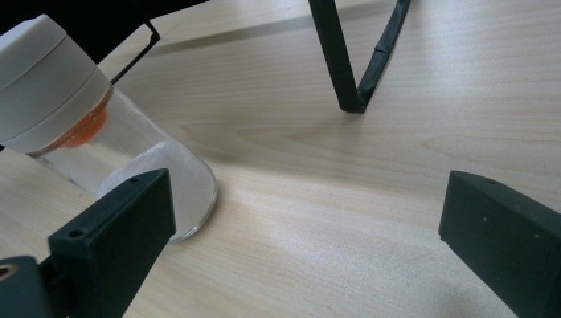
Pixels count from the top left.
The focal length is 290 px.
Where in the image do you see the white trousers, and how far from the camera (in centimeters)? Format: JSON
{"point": null, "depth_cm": null}
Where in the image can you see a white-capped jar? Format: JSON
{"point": [72, 111]}
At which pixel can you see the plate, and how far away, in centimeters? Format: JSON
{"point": null, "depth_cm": null}
